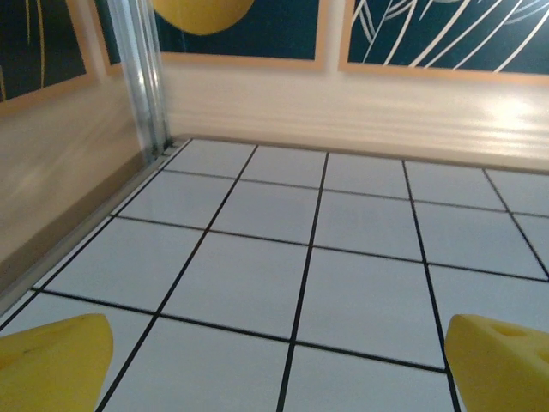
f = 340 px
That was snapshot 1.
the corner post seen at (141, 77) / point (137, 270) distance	11.7 in
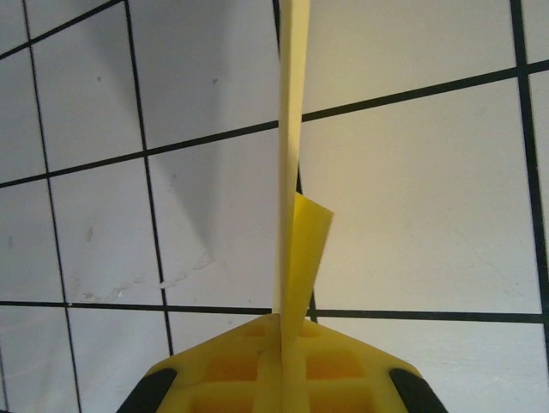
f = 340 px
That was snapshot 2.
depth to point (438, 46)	5.7 in
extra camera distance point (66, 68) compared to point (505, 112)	4.0 in
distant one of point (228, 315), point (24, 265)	point (24, 265)
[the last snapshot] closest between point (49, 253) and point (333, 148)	point (333, 148)
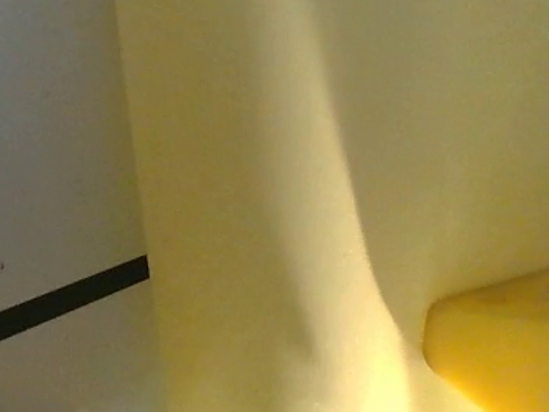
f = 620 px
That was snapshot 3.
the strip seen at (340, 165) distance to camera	4.2 in
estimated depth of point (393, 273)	4.7 in
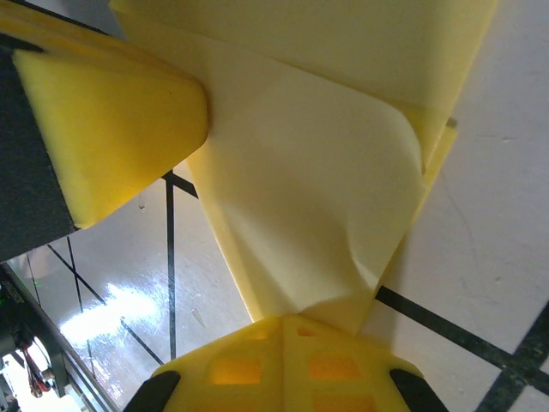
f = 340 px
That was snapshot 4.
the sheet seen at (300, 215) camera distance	3.1 in
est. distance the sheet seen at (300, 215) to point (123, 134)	1.7 in
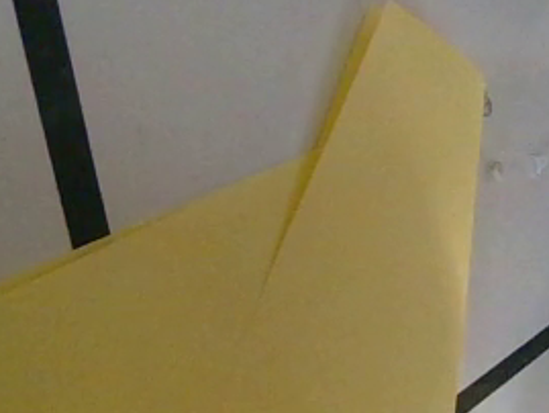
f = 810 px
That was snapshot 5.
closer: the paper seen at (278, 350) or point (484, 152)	the paper seen at (278, 350)
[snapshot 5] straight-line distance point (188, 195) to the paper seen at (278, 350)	0.8 in
